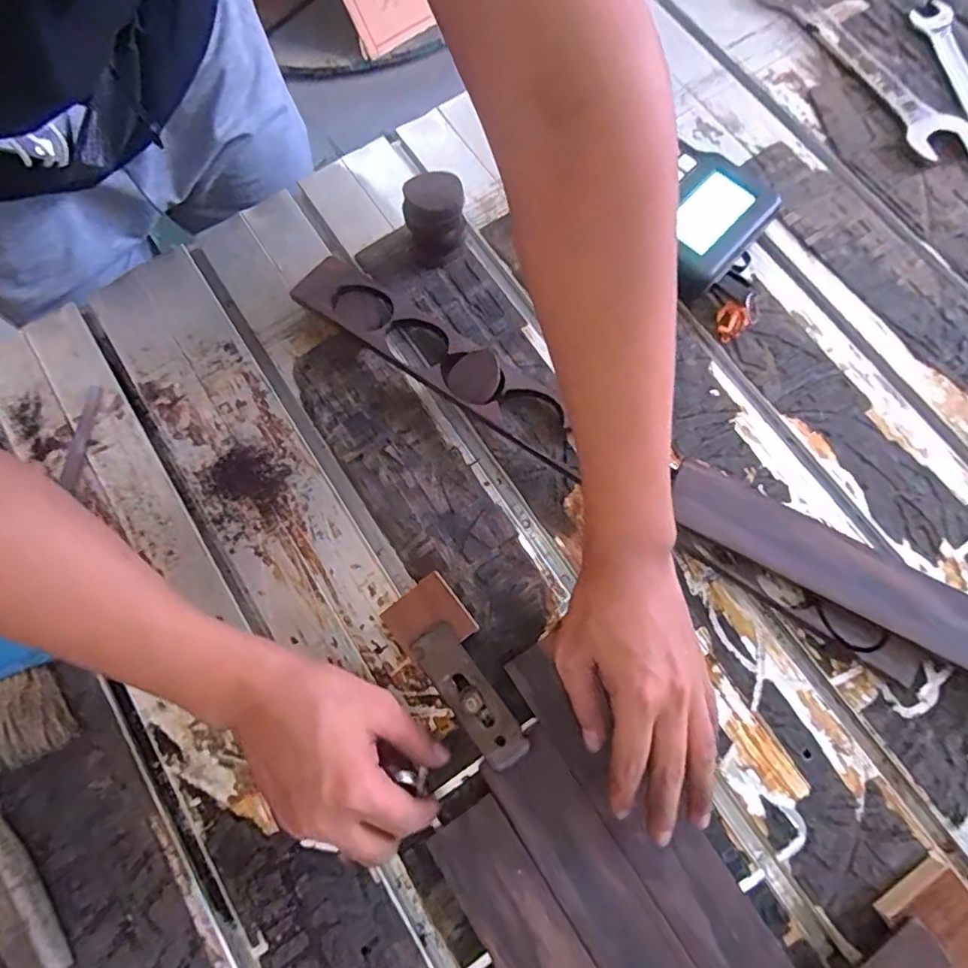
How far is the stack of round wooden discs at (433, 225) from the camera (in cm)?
45.2
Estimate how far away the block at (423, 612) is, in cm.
39.6
